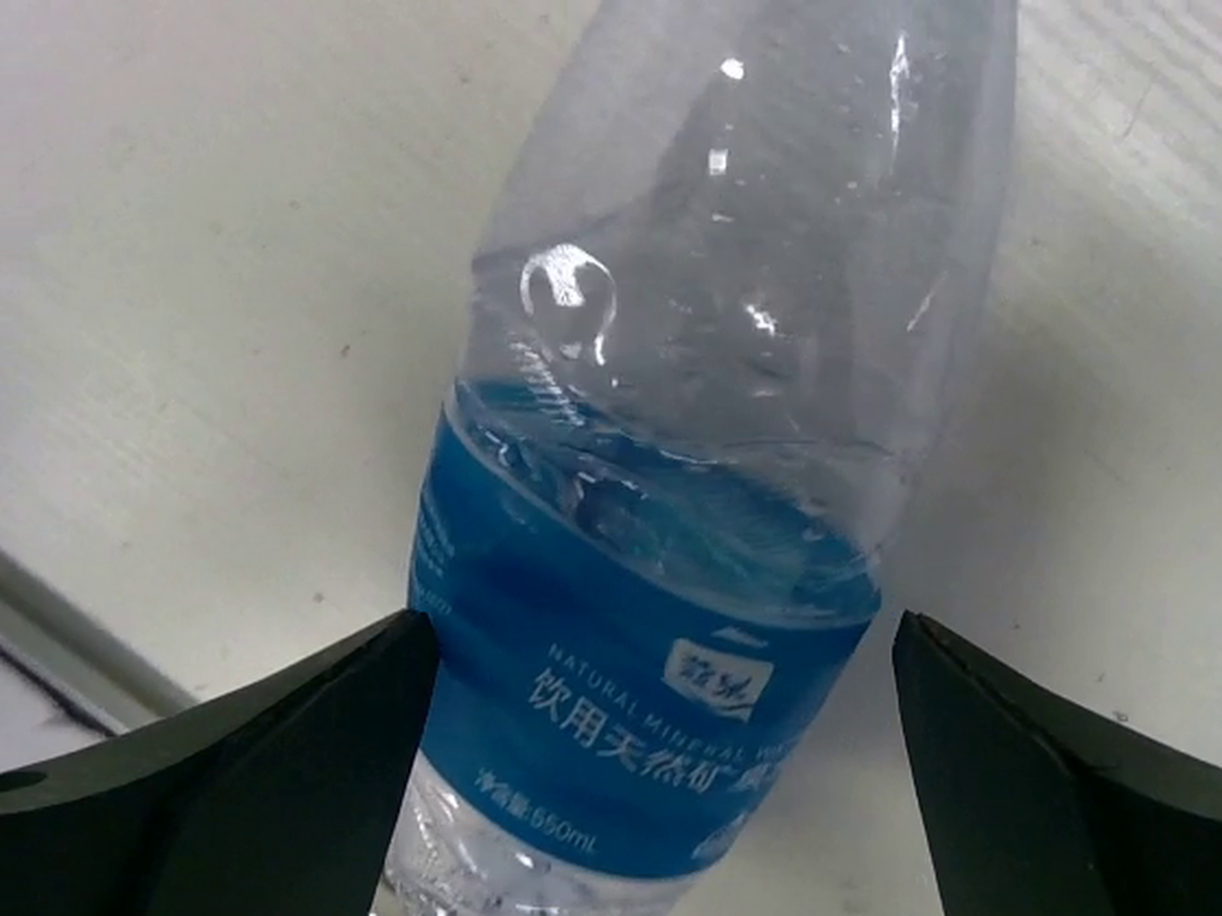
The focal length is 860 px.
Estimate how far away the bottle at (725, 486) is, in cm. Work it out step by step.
Physical size ≈ 8.2 cm
Opposite edges: (442, 422), (892, 524)
Apparent size = sqrt((892 - 442)^2 + (524 - 422)^2) = 461 px
Depth = focal length * physical size / apparent size = 860 * 8.2 / 461 = 15.3 cm
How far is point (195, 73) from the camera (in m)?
0.16
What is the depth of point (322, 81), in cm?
15.5
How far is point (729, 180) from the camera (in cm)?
14.2
